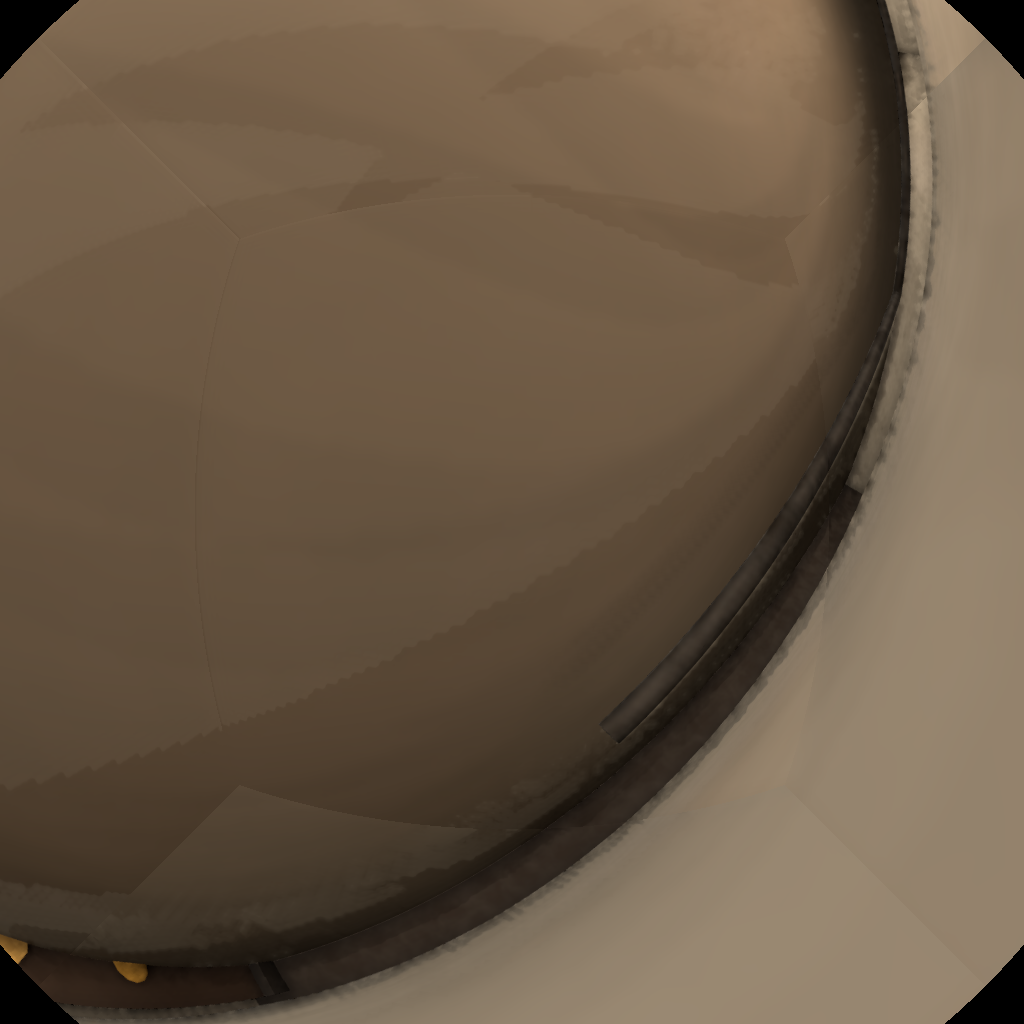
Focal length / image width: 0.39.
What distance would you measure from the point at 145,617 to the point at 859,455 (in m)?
2.043

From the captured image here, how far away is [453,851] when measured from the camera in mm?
338

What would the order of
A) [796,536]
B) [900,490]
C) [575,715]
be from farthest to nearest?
[796,536] → [575,715] → [900,490]

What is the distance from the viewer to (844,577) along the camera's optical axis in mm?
196

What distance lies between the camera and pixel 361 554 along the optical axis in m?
0.099

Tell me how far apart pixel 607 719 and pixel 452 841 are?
0.275m

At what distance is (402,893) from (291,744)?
508mm

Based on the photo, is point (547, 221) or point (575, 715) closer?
point (547, 221)

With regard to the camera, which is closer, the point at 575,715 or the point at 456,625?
the point at 456,625

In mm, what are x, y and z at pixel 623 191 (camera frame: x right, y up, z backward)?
(32, 93, -89)

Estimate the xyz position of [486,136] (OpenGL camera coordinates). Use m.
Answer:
(-0.006, 0.083, -0.062)

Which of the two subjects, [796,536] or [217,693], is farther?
[796,536]

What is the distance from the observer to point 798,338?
0.733ft

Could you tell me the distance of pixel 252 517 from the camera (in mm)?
76

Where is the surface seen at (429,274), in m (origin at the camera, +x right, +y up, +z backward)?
(-0.017, 0.050, -0.074)

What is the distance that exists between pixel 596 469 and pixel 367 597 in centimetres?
8.8

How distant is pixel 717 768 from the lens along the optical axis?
14.5cm

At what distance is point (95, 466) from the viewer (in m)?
0.048

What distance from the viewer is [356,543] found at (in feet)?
0.316

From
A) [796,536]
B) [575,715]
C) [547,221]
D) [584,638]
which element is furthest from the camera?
[796,536]

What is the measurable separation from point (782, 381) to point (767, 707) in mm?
215

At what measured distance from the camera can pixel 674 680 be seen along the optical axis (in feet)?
0.616

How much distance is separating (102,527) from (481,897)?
0.888m
